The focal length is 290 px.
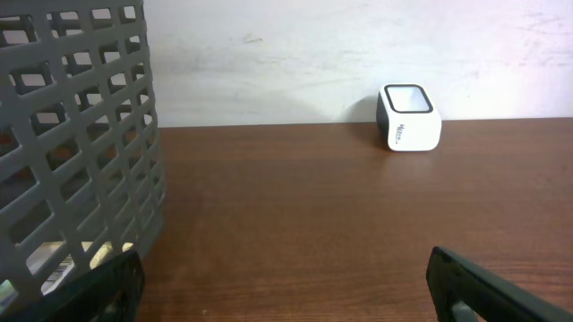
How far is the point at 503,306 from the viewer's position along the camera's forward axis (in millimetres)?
63

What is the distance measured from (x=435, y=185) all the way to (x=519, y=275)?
0.16 metres

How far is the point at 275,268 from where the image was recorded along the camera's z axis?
0.30 meters

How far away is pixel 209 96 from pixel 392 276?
483 millimetres

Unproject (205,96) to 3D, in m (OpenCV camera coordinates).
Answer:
(-0.171, -0.136, 0.603)

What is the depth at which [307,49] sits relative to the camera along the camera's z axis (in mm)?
559

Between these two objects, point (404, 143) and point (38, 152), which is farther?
point (404, 143)

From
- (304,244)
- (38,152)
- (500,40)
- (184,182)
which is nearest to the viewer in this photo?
(38,152)

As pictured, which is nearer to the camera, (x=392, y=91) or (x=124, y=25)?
(x=124, y=25)

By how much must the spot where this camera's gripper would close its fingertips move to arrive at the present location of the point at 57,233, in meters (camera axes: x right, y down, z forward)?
(-0.135, 0.009, 0.075)

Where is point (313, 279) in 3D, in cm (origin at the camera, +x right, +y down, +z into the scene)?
(2.6, 11.7, 28.9)

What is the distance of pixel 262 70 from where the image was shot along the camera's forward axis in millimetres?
578

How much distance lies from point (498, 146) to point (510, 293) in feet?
1.87

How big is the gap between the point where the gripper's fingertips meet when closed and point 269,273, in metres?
0.22

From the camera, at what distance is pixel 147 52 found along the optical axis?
0.859 feet

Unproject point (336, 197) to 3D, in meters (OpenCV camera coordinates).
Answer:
(0.067, 0.049, 0.403)

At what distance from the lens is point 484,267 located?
0.30 meters

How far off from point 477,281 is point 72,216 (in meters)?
0.21

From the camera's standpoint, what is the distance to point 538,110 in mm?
631

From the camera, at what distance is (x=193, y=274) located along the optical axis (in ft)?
0.97

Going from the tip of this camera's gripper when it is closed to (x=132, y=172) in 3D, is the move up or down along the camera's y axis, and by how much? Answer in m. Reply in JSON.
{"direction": "up", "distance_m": 0.024}

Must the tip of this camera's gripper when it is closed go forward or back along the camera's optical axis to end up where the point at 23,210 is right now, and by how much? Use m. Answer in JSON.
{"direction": "forward", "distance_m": 0.050}

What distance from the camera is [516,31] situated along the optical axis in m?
0.55

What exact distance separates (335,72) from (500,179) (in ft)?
1.11

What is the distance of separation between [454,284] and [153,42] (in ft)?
2.02

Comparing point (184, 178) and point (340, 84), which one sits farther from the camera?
point (340, 84)

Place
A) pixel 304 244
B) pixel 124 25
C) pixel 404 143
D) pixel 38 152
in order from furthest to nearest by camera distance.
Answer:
pixel 404 143
pixel 304 244
pixel 124 25
pixel 38 152
